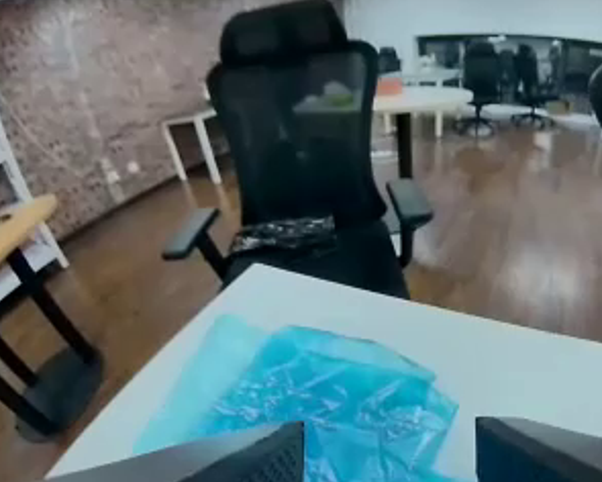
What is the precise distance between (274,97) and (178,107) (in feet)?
10.984

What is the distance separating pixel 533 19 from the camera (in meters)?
3.310

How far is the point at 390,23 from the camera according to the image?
15.571ft

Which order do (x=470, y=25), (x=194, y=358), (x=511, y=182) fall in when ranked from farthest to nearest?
(x=470, y=25) > (x=511, y=182) > (x=194, y=358)

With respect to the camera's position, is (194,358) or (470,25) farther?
(470,25)

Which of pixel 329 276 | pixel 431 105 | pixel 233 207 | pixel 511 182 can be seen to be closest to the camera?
pixel 329 276

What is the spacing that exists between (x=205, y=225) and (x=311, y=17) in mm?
627

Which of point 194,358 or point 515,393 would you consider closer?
point 515,393

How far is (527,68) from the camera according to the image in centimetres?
324.5

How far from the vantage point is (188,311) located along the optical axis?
1584mm

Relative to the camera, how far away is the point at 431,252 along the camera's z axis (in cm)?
153.1

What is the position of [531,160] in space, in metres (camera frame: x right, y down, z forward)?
(2.144, -0.835, 2.364)

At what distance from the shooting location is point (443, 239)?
160.3 cm

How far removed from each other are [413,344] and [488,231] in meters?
1.680

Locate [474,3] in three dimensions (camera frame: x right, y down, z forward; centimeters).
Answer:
(248.3, -392.9, 375.1)

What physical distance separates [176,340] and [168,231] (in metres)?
2.445

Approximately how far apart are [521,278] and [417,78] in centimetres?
328.9

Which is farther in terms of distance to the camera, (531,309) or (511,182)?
(511,182)

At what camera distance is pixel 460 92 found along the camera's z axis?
1.507 metres

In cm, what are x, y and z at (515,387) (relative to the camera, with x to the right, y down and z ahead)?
(13.4, 9.6, 15.3)

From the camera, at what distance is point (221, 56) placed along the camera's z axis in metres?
0.852

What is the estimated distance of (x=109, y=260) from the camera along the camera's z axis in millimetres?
2349

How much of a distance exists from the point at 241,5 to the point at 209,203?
315.6 centimetres
